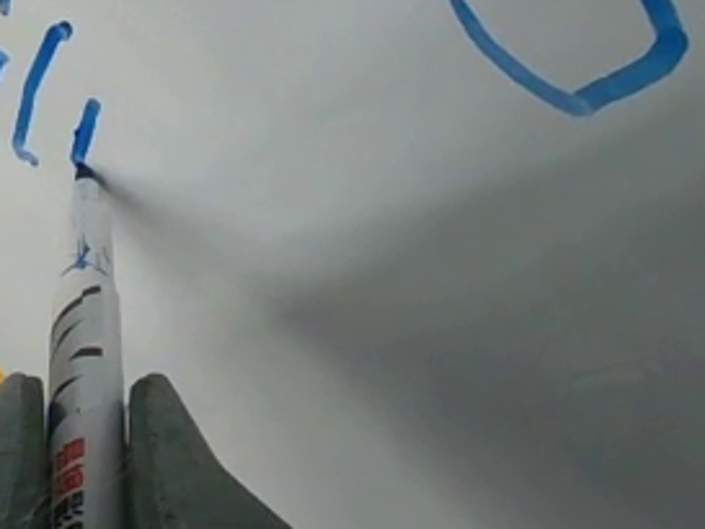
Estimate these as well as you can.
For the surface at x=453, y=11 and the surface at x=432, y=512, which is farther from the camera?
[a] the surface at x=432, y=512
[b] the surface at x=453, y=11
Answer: [a]
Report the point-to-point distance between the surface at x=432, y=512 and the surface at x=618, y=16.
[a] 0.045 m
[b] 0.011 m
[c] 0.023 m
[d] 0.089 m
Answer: [d]
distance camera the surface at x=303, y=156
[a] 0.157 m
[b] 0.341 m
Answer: [a]
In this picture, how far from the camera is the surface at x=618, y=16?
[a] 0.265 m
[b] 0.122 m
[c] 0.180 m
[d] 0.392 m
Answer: [b]
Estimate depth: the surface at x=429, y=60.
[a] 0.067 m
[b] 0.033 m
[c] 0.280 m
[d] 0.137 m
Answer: [d]
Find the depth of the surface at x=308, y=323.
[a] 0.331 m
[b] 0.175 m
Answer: [b]
